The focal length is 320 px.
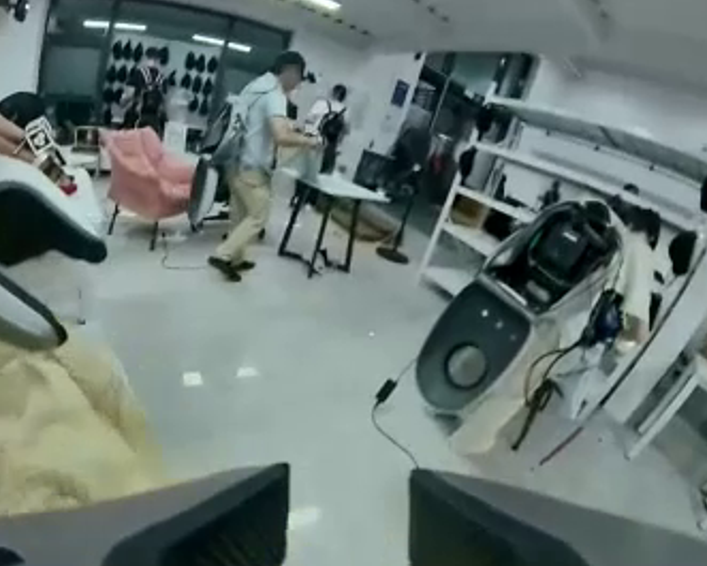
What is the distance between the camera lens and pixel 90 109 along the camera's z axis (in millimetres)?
3633

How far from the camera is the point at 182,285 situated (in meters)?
2.044

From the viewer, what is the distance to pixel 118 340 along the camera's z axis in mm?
1432

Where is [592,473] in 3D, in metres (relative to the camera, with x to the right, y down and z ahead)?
(1.389, 1.068, 1.397)

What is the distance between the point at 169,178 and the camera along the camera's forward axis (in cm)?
261.5

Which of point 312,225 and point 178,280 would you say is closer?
point 178,280

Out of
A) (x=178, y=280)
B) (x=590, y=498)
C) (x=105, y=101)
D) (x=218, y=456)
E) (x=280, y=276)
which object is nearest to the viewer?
(x=218, y=456)

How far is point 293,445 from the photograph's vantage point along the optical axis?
1195 mm

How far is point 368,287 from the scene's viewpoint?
2.818m

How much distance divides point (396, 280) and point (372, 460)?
2.073 meters

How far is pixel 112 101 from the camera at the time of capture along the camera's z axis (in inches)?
146.91

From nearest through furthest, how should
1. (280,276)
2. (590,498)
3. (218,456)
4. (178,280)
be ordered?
(218,456) → (590,498) → (178,280) → (280,276)

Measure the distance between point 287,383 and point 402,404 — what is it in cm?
60.7

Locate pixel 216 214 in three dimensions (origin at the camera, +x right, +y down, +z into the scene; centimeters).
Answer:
(-140.1, -71.8, 314.5)

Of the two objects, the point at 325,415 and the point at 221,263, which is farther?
the point at 221,263

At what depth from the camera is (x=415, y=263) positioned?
376.0 centimetres

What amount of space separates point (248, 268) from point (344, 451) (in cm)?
173.1

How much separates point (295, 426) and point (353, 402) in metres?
0.336

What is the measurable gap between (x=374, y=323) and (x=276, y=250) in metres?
1.257

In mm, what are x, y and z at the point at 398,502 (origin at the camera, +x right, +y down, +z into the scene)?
(174, 845, 1063)

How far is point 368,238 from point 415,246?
0.712m

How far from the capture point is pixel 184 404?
1.230 meters
